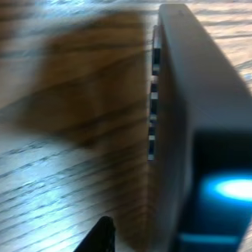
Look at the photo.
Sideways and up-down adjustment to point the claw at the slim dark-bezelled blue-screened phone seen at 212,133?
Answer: Right 1.2 centimetres, then up 5.8 centimetres.
